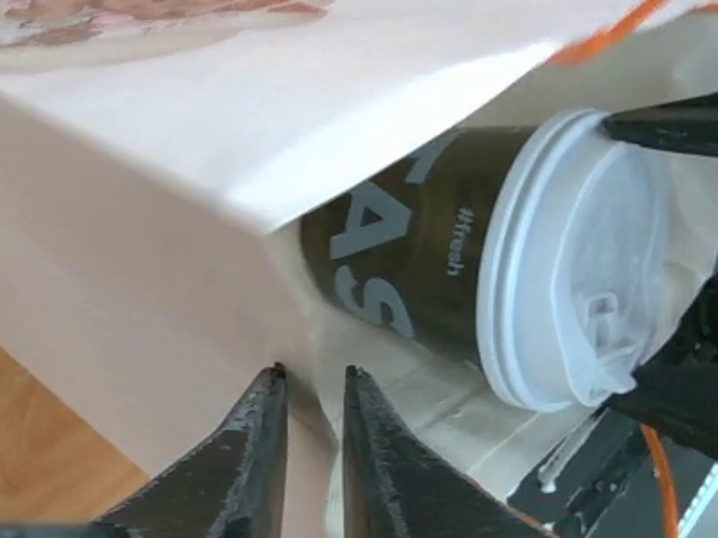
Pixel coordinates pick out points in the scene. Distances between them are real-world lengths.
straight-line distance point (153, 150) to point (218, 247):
0.023 m.
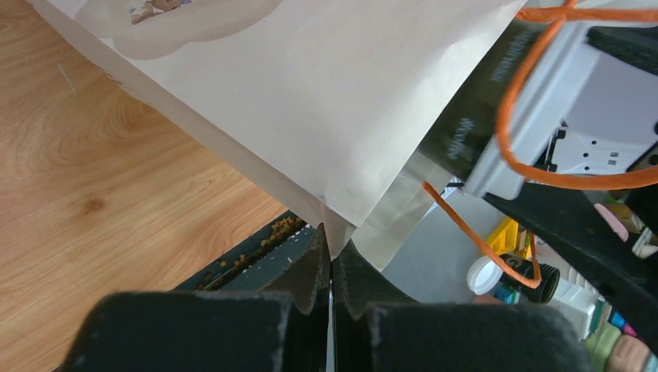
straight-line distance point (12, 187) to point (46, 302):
0.105 m.
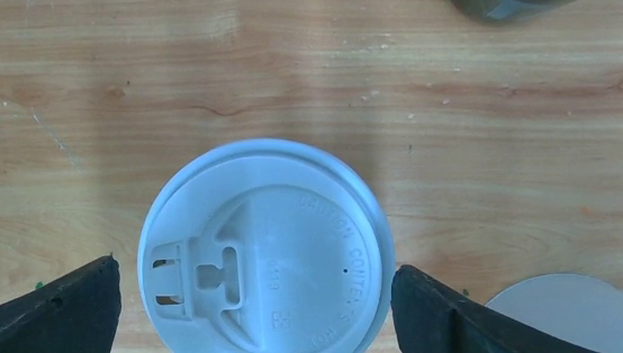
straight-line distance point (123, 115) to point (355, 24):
0.132 m.
